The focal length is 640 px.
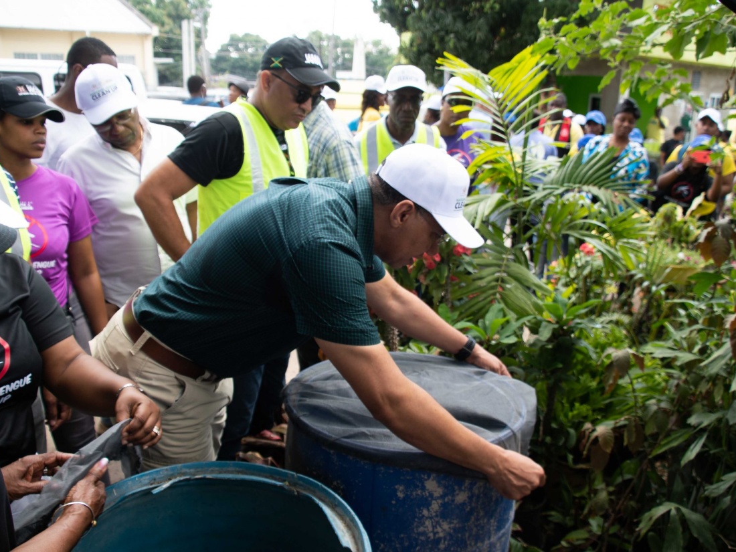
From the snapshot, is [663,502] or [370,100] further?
[370,100]

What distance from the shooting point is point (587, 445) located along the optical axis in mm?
2519

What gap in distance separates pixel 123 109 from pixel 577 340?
225 cm

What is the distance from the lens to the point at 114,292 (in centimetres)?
299

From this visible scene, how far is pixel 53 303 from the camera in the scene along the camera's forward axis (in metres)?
1.74

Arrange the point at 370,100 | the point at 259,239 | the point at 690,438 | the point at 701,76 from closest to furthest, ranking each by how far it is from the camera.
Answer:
the point at 259,239, the point at 690,438, the point at 370,100, the point at 701,76

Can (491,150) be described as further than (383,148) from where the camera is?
No

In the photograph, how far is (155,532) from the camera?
5.52 ft

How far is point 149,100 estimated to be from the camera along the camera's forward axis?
8.52 m

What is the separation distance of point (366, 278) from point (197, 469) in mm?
815

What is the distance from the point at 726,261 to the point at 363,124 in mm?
4234

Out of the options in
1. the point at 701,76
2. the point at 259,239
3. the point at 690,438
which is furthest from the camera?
the point at 701,76

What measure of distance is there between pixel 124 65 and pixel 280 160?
5899mm

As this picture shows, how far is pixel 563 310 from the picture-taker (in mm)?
2640

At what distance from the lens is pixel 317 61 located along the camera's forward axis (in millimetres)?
2692

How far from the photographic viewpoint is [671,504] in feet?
7.54

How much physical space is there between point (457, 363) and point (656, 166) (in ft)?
22.4

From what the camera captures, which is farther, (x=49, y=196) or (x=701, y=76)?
(x=701, y=76)

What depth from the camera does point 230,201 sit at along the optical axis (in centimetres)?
259

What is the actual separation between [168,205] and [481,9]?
1240cm

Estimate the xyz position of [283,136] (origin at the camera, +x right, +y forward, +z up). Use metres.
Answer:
(-0.37, 2.77, 0.60)

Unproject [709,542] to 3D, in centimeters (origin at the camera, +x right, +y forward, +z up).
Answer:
(119, 224, -93)

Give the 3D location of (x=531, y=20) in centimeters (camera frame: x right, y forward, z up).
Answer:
(324, 1266, 506)
